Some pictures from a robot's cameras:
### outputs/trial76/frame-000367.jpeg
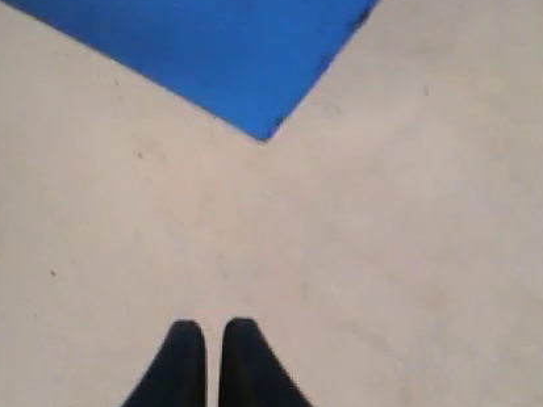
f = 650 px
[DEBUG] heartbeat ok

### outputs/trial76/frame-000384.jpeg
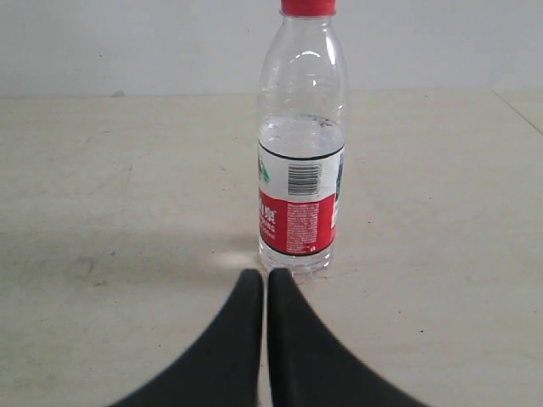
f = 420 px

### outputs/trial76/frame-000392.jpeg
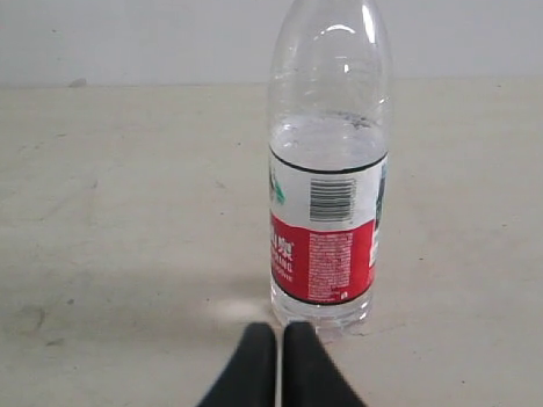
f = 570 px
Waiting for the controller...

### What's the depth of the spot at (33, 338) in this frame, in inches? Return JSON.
{"estimate_in": 14.0}

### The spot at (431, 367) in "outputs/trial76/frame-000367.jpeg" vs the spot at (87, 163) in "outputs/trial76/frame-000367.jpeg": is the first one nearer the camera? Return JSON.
{"estimate": true}

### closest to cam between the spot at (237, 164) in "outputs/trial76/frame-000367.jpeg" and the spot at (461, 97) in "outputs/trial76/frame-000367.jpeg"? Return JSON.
{"estimate": "spot at (461, 97) in \"outputs/trial76/frame-000367.jpeg\""}

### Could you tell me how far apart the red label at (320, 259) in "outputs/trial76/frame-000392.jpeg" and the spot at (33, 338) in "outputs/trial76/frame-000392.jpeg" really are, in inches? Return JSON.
{"estimate_in": 7.2}

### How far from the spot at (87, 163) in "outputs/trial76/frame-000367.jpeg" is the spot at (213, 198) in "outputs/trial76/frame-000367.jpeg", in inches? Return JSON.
{"estimate_in": 4.4}

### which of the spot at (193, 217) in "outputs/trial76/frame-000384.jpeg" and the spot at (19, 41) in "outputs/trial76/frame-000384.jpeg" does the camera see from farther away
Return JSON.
{"estimate": "spot at (19, 41) in \"outputs/trial76/frame-000384.jpeg\""}

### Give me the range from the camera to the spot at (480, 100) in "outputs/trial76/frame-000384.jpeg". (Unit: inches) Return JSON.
{"estimate_in": 26.0}

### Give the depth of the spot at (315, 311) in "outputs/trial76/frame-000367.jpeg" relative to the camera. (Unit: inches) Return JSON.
{"estimate_in": 10.9}

